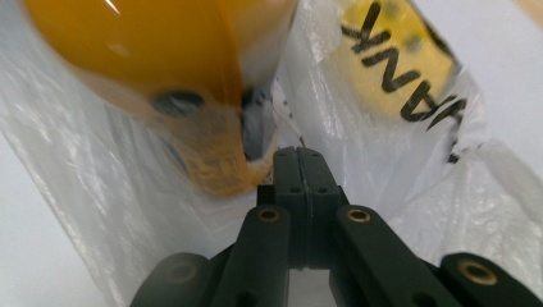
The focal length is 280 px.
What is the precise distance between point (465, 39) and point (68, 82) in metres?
0.297

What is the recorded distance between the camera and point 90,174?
6.75 inches

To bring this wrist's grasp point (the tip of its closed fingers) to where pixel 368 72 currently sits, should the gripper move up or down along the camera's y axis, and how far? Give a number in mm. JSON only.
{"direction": "up", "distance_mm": 65}

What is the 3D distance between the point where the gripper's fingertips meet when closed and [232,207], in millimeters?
69

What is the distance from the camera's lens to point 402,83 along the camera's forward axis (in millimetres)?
192

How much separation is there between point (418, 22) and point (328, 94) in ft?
0.298

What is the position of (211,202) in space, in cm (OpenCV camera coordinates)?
(-3.5, 2.9, 16.9)

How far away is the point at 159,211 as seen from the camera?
16.8 cm

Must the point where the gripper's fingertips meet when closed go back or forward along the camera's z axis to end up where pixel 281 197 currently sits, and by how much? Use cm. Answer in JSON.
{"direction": "back", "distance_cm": 3.0}

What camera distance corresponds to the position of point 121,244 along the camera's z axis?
16.1cm

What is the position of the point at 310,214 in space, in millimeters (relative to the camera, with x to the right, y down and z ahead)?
(12, 17, 81)

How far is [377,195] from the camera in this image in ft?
0.564

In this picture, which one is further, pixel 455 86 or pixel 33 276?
pixel 455 86

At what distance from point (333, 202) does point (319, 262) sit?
0.058 ft

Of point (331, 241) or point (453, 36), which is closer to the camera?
point (331, 241)

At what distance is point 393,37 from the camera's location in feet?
0.647

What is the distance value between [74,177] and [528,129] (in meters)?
0.302

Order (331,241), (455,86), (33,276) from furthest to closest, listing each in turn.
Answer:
1. (455,86)
2. (33,276)
3. (331,241)

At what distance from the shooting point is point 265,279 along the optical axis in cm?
5.2

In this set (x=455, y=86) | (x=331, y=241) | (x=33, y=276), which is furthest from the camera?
(x=455, y=86)

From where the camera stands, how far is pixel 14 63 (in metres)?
0.194

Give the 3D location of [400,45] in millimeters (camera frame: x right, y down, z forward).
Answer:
(92, -78, 197)

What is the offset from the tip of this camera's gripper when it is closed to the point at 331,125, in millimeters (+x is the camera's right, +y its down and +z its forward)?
(31, -27, 72)

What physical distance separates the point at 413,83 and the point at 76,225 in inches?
9.23

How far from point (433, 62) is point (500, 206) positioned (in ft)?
0.350

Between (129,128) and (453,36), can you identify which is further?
(453,36)

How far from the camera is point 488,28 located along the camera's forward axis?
22.0 cm
